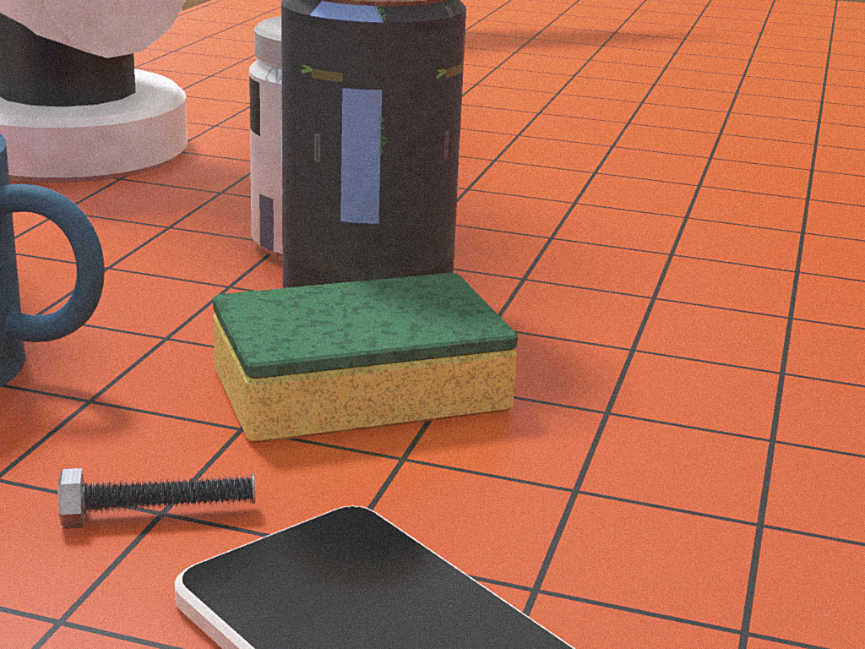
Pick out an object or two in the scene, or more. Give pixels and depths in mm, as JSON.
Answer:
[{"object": "sponge", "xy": [361, 355], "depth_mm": 458}]

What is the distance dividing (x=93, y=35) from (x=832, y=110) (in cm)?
50.9

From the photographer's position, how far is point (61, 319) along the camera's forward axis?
483 mm

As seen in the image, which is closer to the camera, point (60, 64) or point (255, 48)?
point (255, 48)

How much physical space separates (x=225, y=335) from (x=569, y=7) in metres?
0.85

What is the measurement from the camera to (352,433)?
1.541 ft

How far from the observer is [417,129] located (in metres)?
0.52

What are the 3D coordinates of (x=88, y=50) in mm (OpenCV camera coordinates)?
(-178, -142, 694)

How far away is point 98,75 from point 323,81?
0.844 ft

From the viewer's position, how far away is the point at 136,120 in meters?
0.72

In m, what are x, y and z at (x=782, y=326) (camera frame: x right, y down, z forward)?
(0.150, 0.001, 0.573)

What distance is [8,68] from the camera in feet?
2.36

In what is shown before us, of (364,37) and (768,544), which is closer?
(768,544)

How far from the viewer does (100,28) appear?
696 millimetres

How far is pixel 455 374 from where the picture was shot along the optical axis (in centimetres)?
47.4

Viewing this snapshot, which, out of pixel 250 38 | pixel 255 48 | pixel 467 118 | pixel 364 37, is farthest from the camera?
pixel 250 38

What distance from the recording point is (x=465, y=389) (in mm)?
478

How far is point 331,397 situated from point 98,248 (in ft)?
0.33
